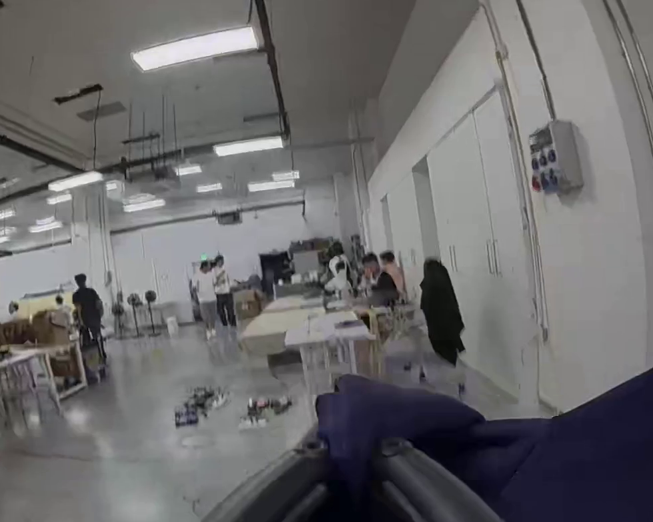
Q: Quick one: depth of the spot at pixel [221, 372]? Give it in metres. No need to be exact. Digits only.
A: 4.69
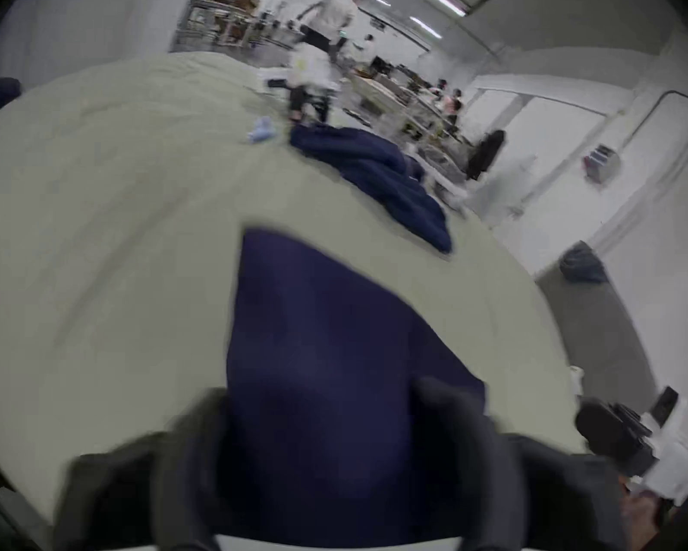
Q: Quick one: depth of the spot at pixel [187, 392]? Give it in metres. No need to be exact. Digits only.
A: 0.12
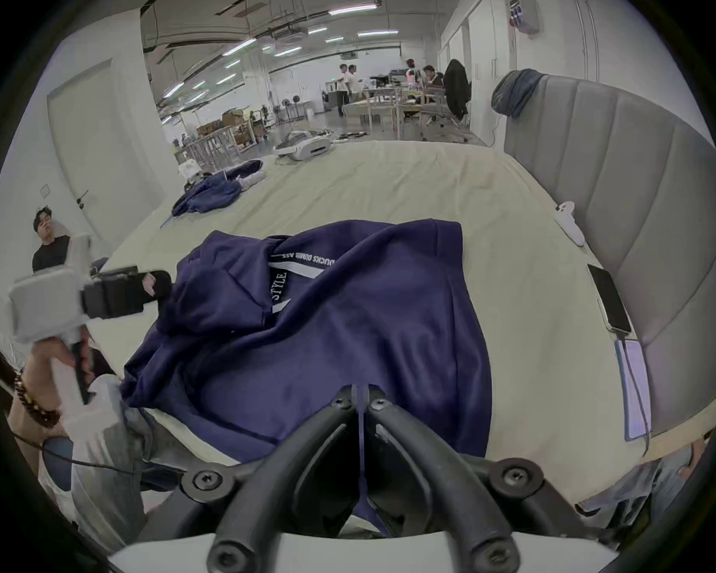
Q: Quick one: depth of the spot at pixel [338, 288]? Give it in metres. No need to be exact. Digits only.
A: 0.27
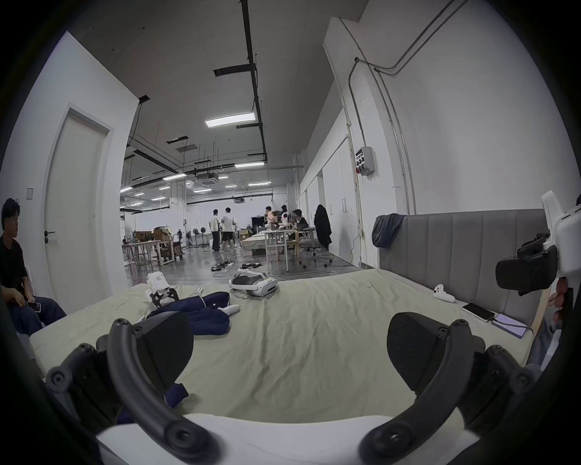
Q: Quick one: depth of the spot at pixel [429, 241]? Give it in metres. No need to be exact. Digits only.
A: 0.68
